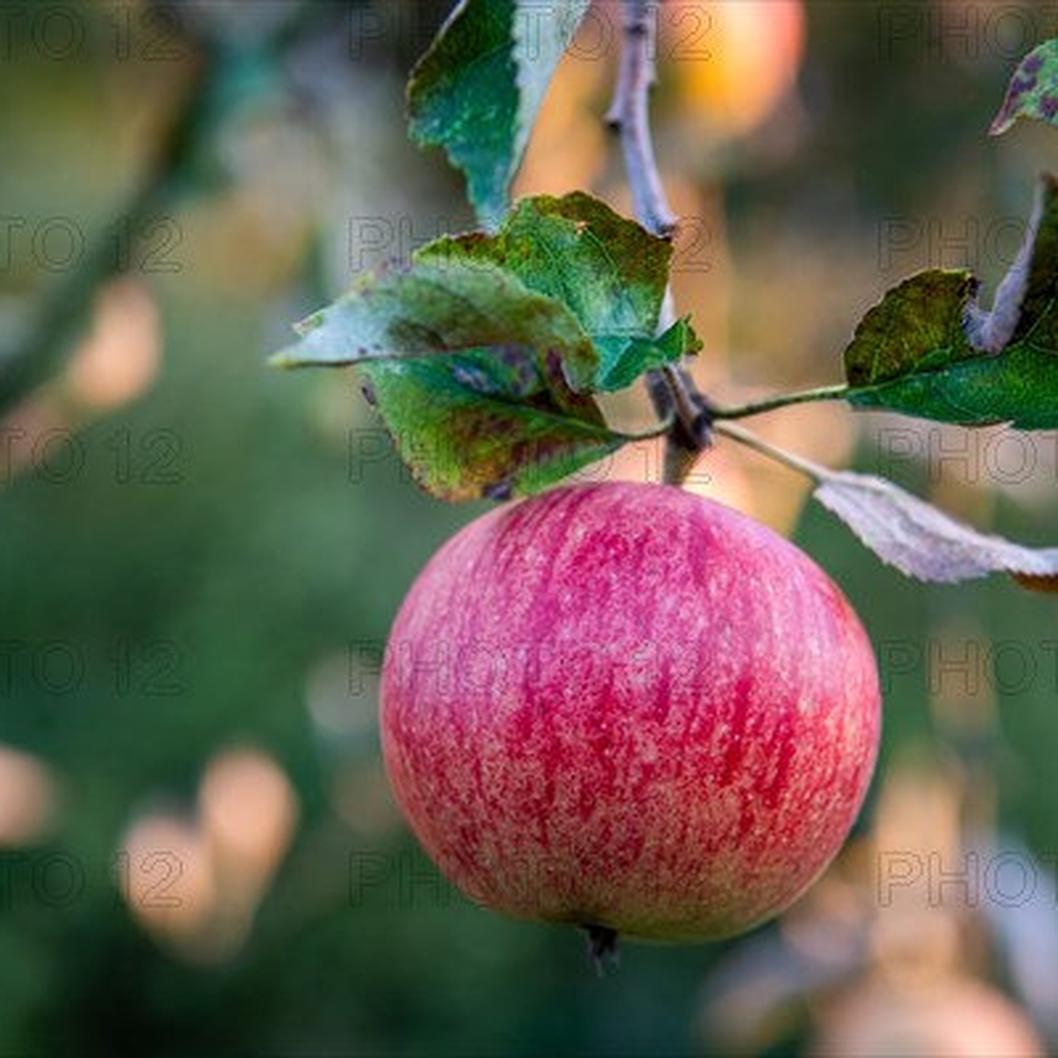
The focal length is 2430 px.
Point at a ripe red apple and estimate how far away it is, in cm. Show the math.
Pixel: (630, 712)
Opposite edges: (387, 654), (868, 771)
Span in the image = sqrt((868 - 387)**2 + (771 - 654)**2) = 495 px
Physical span ~ 7.5 cm
Distance from the camera = focal length * physical span / span in the image = 2430 * 7.5 / 495 = 36.8 cm
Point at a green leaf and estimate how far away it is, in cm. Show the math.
Pixel: (440, 321)
Opposite edges: (297, 326), (575, 318)
Span in the image = sqrt((575 - 297)**2 + (326 - 318)**2) = 278 px
Physical span ~ 3.7 cm
Distance from the camera = focal length * physical span / span in the image = 2430 * 3.7 / 278 = 32.3 cm
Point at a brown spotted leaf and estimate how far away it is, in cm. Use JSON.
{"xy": [950, 540], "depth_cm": 36.6}
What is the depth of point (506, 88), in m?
0.361
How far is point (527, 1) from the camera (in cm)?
35.3
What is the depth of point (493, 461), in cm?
36.0
